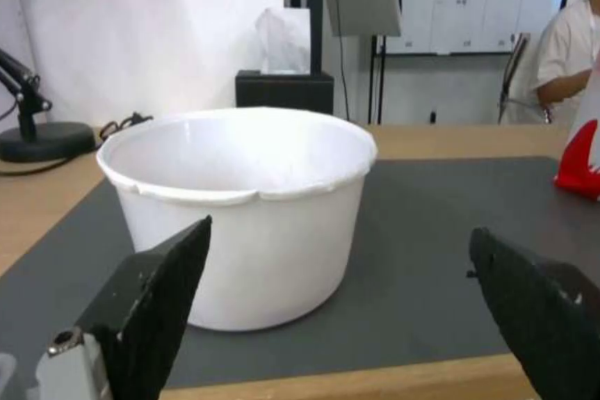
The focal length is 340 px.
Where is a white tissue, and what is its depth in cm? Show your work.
Location: (284, 27)
Endpoints: (260, 40), (310, 40)
Size in pixels = 310 - 260 = 50 px
Actual size ~ 10.2 cm
Depth = focal length * actual size / size in pixels = 340 * 10.2 / 50 = 69.4 cm
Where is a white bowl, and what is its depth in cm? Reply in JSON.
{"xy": [275, 173], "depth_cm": 38.8}
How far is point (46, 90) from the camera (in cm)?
72.8
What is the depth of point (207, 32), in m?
0.733
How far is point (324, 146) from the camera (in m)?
0.360
